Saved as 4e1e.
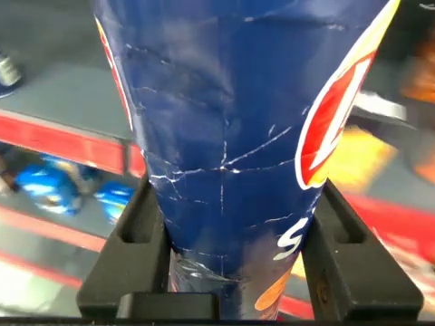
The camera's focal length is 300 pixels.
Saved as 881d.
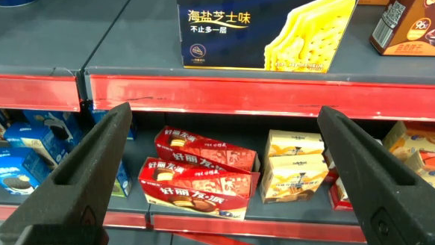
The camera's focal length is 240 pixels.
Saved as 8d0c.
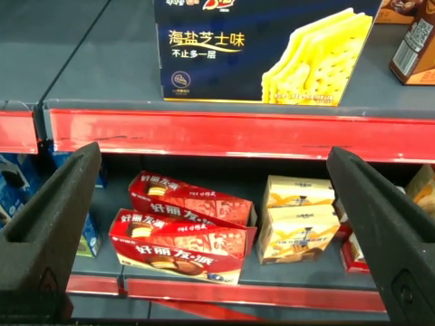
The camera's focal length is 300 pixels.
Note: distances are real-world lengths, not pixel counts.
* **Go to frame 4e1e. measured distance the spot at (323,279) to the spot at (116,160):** 0.353 m
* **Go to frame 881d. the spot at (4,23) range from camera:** 0.346 m
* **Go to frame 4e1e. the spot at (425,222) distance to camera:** 0.327 m
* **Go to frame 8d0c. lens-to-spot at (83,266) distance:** 0.574 m
